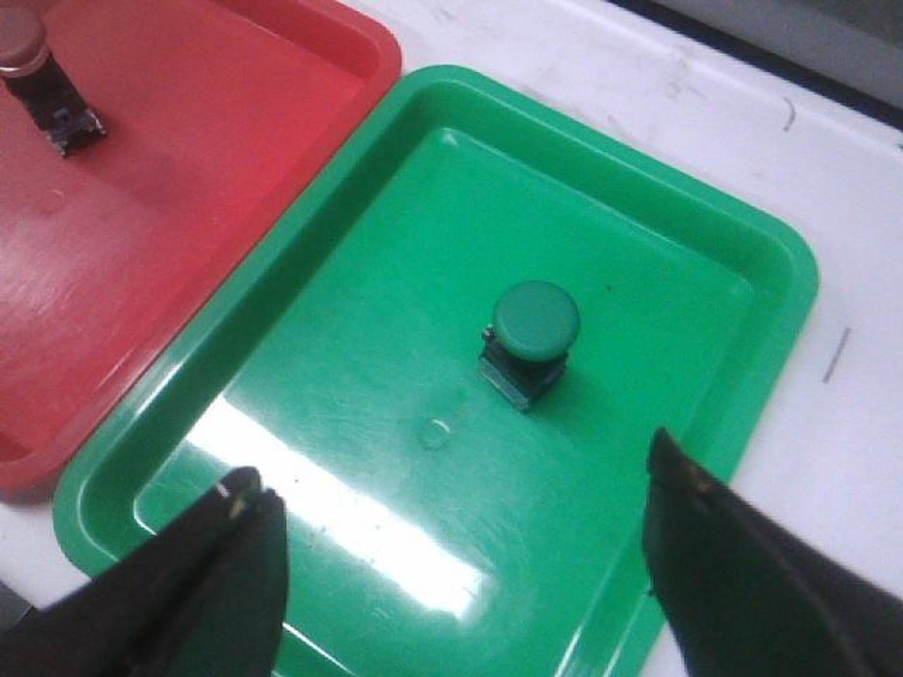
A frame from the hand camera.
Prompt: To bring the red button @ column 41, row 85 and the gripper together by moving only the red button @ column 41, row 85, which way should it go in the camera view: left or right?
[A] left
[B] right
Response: B

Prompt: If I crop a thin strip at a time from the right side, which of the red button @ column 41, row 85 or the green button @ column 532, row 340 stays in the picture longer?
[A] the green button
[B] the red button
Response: B

